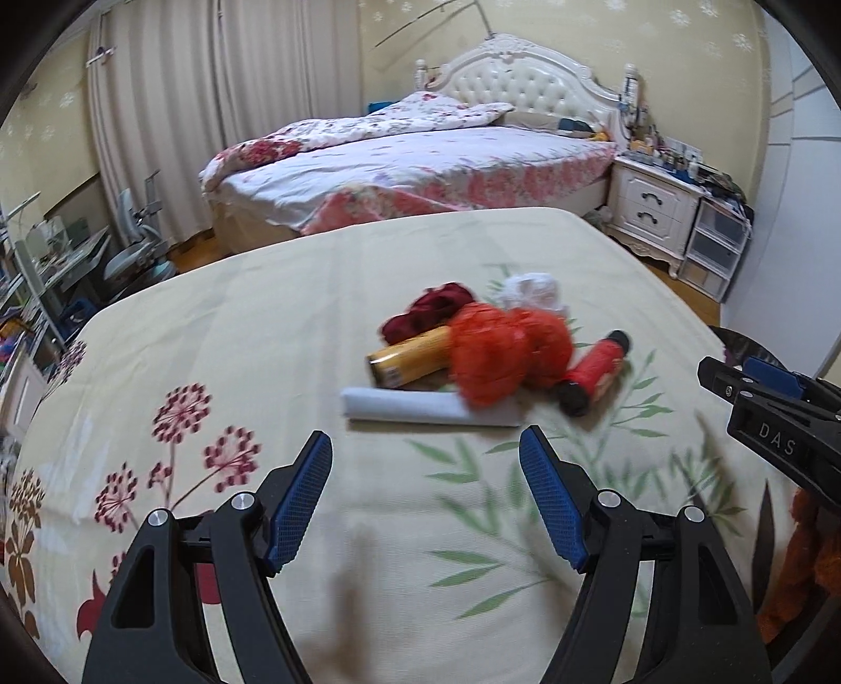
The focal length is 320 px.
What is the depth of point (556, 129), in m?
1.38
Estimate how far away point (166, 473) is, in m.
0.14
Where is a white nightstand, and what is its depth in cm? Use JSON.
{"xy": [655, 207], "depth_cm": 126.2}
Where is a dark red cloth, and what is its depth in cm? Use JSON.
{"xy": [439, 305], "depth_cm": 20.1}
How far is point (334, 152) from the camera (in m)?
0.92
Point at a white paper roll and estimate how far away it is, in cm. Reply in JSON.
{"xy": [363, 402], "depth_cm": 16.3}
